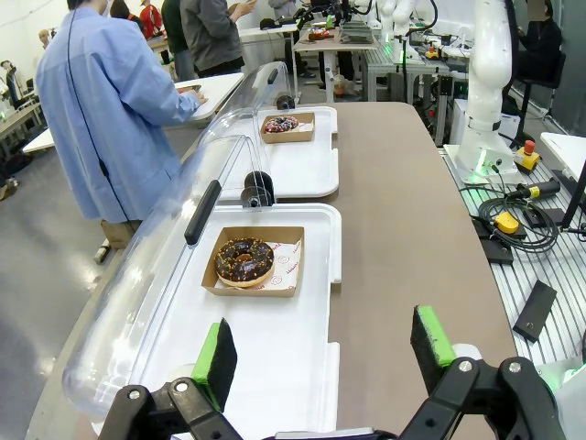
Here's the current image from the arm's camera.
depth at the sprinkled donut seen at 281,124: 86.6cm
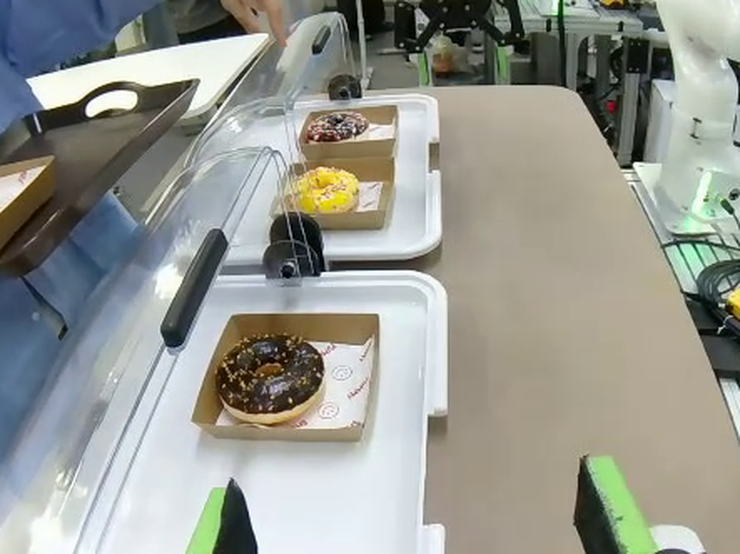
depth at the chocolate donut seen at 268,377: 49.3cm
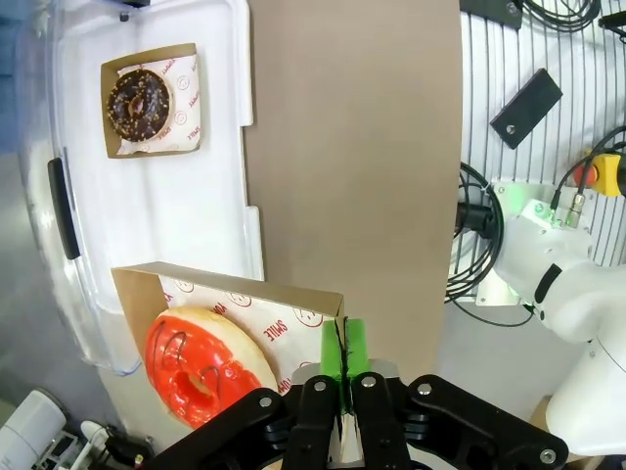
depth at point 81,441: 225.9cm
